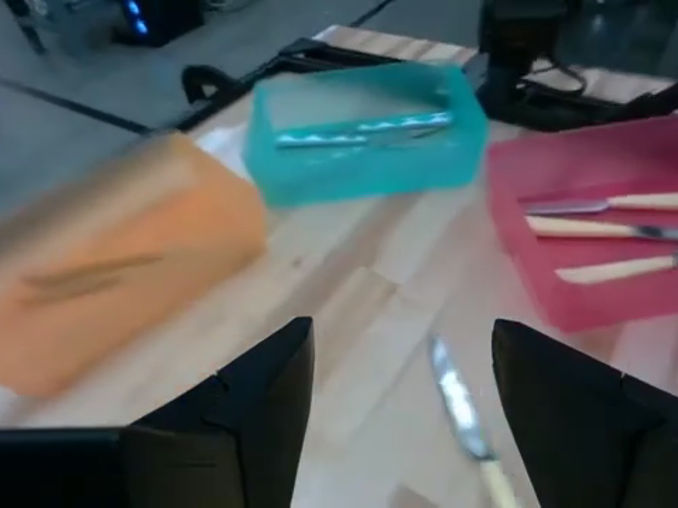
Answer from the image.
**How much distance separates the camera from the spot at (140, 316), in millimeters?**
397 millimeters

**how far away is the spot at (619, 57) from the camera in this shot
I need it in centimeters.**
196.8 centimeters

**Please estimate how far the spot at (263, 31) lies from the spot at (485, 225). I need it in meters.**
3.156 meters

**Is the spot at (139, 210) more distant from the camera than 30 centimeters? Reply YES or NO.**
YES

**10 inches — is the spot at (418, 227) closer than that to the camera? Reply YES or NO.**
NO

